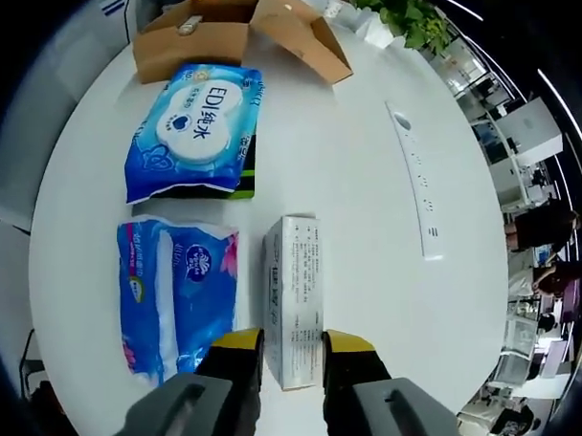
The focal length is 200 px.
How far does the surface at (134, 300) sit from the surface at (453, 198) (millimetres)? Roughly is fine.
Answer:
489
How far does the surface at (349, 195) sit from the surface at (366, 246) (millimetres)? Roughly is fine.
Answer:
60
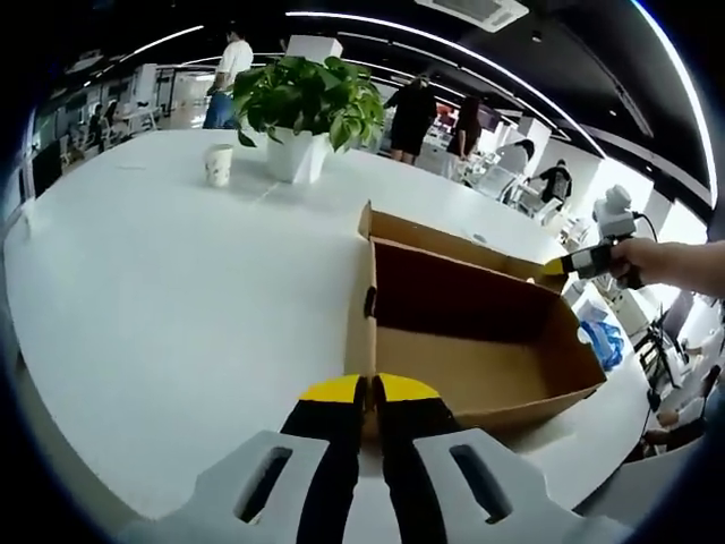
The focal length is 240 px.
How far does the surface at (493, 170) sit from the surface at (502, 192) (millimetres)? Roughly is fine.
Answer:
310
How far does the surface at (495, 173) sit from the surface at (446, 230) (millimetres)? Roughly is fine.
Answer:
2327
